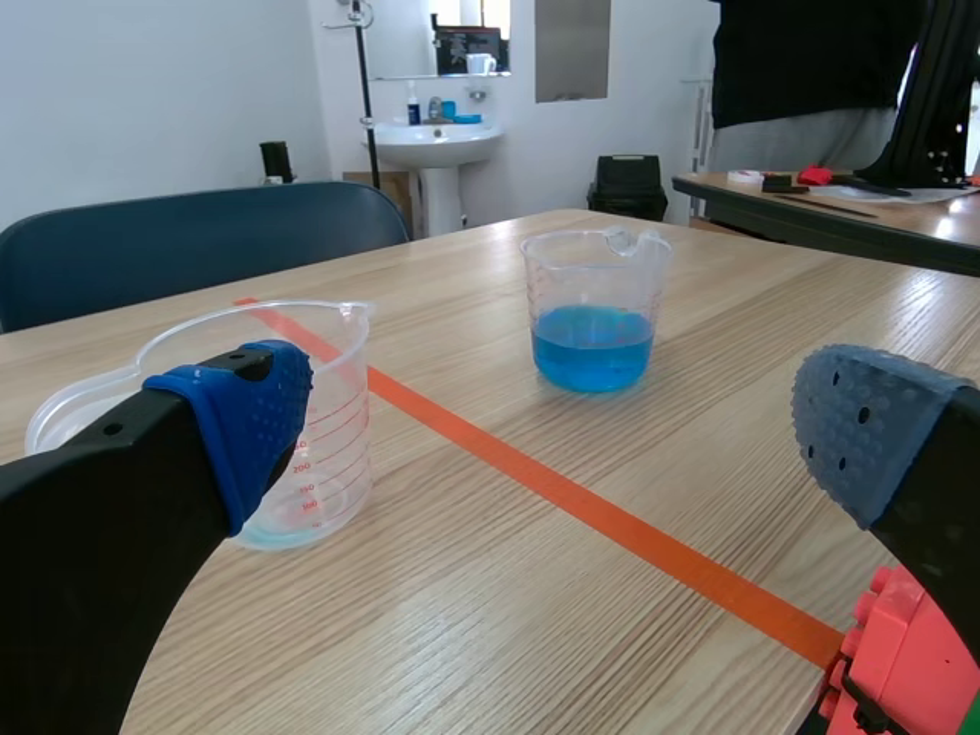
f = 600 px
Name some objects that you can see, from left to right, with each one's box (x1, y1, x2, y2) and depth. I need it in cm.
dark blue chair: [0, 182, 410, 331], 58.5 cm
clear plastic measuring cup: [26, 302, 374, 550], 24.9 cm
wall mirror: [366, 0, 511, 80], 258.8 cm
white sink: [375, 122, 502, 170], 228.9 cm
soap bottle: [407, 80, 421, 126], 249.3 cm
metal faucet: [423, 96, 452, 126], 253.6 cm
clear plastic measuring cup: [522, 228, 672, 392], 34.5 cm
black plastic bin: [588, 155, 668, 222], 252.4 cm
white tape roll: [727, 170, 764, 185], 106.0 cm
red plastic block: [821, 567, 980, 735], 16.3 cm
black monitor: [856, 0, 980, 188], 99.2 cm

